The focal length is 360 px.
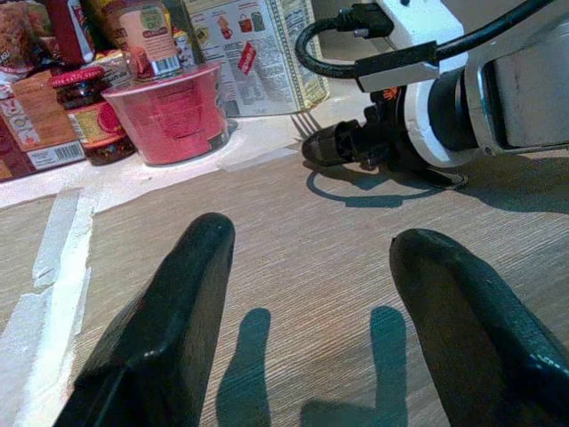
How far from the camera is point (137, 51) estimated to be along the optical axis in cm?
37.9

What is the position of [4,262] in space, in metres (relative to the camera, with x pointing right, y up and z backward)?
(-0.211, -0.038, -0.266)

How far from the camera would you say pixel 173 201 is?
0.303 metres

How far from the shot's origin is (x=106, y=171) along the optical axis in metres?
0.427

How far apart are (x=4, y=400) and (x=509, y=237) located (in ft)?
0.806

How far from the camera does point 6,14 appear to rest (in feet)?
1.304

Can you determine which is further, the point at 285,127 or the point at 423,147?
the point at 285,127

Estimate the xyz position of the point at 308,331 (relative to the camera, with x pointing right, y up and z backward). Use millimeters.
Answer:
(9, -52, -154)

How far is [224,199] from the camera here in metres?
0.284

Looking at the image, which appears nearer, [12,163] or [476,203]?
[476,203]

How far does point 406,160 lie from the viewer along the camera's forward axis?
22.4 centimetres

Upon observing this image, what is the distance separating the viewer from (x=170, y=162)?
1.282ft

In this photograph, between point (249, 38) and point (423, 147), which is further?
point (249, 38)

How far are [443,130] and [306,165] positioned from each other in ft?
0.444

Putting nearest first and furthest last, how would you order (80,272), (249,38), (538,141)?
(538,141), (80,272), (249,38)

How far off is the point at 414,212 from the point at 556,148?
0.077 meters

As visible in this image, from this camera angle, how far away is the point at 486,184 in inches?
8.82

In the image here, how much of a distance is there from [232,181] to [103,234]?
111mm

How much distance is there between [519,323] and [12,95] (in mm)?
544

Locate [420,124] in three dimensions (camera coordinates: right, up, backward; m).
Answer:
(0.073, 0.047, -0.195)

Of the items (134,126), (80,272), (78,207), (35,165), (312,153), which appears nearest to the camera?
(80,272)

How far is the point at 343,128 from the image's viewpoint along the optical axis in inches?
9.85

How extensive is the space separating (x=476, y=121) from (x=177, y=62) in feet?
1.106
